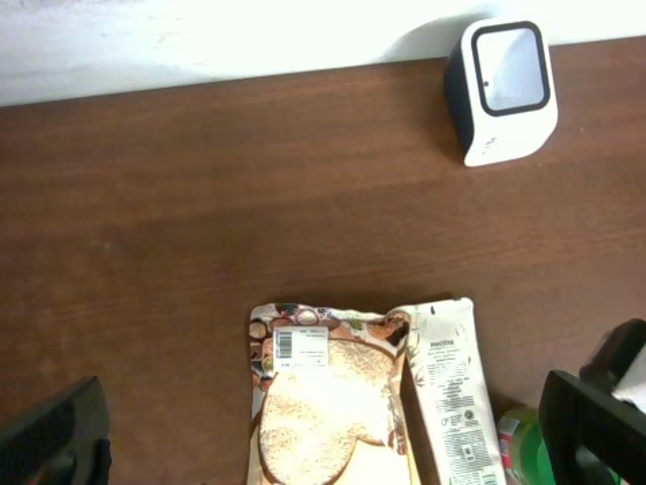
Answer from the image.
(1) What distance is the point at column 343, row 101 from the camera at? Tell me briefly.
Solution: Roughly 488 millimeters from the viewpoint.
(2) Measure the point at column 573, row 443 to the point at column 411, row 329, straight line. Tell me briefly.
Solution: Somewhere around 320 millimeters.
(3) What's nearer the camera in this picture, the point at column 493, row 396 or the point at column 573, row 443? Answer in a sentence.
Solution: The point at column 573, row 443 is closer.
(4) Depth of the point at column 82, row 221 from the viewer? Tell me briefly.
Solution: 434 millimeters or so.
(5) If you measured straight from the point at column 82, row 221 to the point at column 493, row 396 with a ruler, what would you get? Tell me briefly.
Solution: Somewhere around 434 millimeters.
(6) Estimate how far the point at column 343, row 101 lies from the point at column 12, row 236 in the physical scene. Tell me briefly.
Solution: approx 364 millimeters
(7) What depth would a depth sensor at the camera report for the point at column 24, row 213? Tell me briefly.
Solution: About 432 millimeters from the camera.
